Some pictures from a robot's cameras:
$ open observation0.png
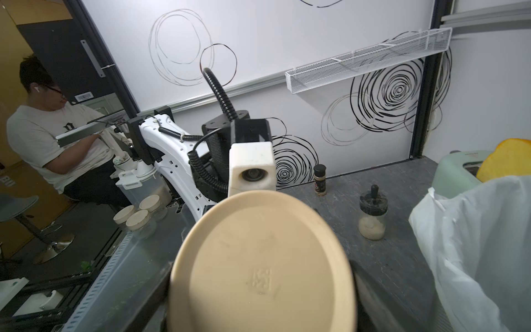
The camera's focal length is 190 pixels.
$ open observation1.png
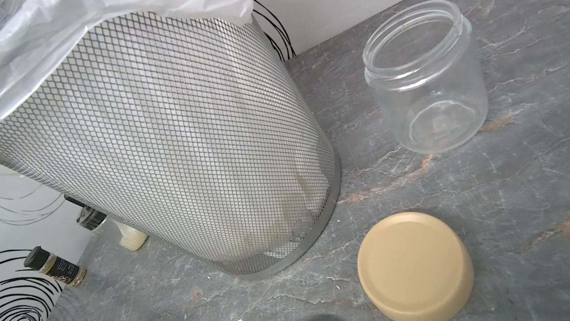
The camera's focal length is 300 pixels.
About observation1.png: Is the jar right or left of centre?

right

